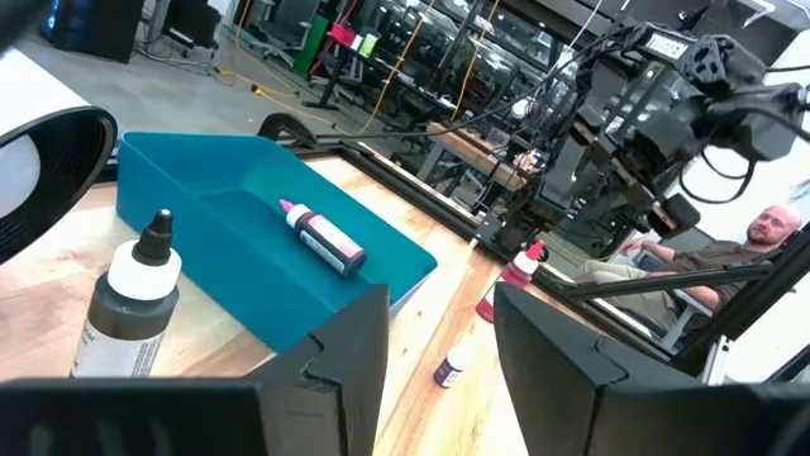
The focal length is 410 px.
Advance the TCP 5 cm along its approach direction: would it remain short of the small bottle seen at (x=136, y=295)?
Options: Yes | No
Yes
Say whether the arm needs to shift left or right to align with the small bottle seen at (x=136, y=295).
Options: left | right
left
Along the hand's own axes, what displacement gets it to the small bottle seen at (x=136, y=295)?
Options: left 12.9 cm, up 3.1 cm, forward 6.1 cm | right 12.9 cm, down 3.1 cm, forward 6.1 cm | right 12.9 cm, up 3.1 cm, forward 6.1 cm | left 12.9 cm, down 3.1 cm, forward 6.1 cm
left 12.9 cm, down 3.1 cm, forward 6.1 cm
